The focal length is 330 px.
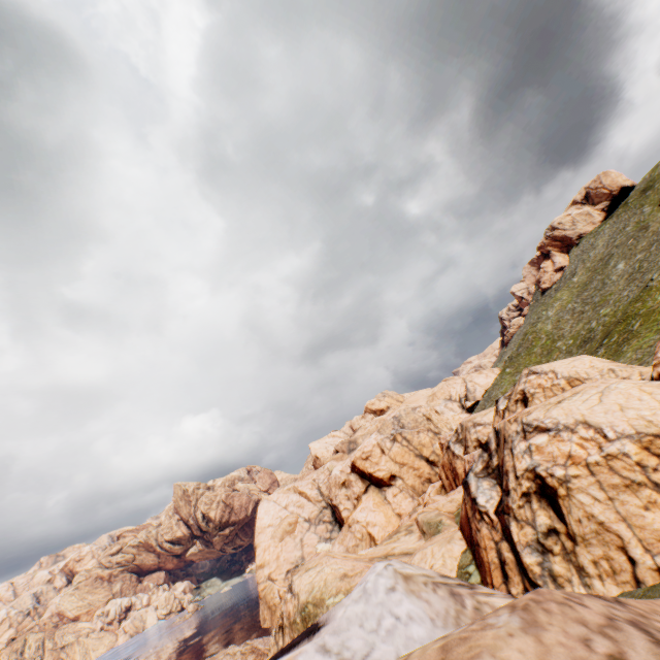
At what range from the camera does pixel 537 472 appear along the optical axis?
46.8 ft

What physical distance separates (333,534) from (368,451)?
1848 cm

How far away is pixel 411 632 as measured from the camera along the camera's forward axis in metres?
5.51

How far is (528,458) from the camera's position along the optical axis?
48.6ft

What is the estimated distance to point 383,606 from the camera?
19.8ft

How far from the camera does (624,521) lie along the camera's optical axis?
1136 centimetres

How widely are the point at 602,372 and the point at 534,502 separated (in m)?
15.9

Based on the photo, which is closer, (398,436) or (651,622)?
(651,622)

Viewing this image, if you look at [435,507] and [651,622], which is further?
[435,507]

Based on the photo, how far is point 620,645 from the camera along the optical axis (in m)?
2.92

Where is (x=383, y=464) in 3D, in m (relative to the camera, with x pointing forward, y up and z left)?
(63.41, -25.86, -10.20)

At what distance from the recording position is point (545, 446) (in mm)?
14469

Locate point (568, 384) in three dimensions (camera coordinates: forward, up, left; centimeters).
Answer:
(2548, -418, -1844)

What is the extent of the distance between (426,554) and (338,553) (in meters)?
14.2

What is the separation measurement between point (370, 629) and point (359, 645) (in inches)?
14.3

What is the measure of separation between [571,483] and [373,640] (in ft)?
37.9

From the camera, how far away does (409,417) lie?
69.6 metres

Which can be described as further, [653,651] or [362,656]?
[362,656]

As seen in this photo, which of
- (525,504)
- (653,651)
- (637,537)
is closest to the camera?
(653,651)

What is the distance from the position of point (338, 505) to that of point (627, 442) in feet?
201

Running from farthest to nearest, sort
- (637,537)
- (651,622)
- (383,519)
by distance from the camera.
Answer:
(383,519) → (637,537) → (651,622)

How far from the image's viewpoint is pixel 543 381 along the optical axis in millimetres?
27609

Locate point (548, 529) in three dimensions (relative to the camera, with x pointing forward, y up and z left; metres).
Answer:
(13.38, -8.09, -8.84)
